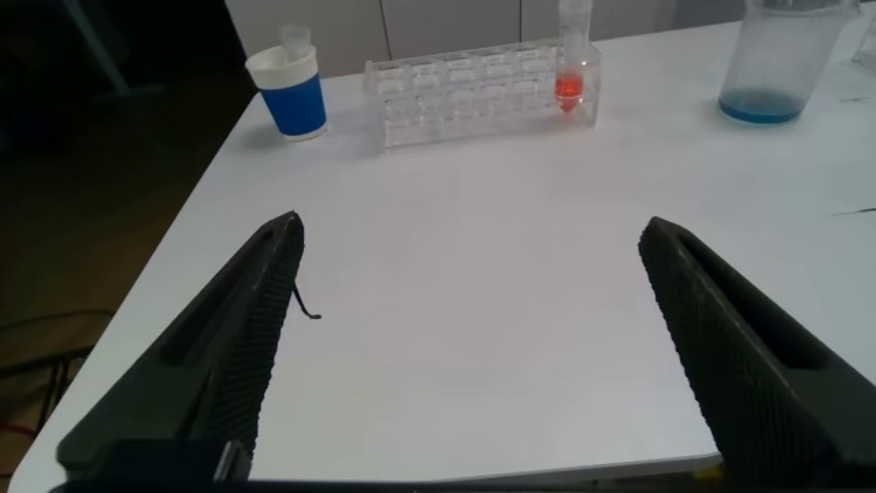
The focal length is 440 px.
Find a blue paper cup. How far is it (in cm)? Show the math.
Pixel: (288, 80)
Edges: (279, 47), (294, 139)
Apparent size = √((294 − 279)² + (139 − 47)²) = 93 px
Actual size ≈ 10.5 cm
Distance from the camera = focal length × actual size / apparent size = 440 × 10.5 / 93 = 49.7 cm
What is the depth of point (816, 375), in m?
0.07
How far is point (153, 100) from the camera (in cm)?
287.2
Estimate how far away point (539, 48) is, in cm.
48.0
